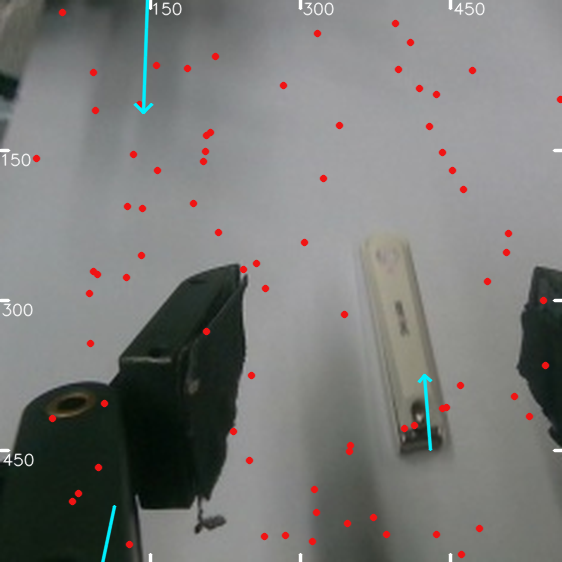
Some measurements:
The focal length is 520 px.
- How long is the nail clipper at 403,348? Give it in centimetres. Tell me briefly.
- The estimate for the length of the nail clipper at 403,348 is 6.9 cm.
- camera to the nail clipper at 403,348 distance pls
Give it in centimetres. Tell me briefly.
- The camera sees the nail clipper at 403,348 at a depth of 14.7 cm.
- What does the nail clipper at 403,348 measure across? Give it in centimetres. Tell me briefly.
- To fit around the nail clipper at 403,348, the fingers should spread 1.5 cm.
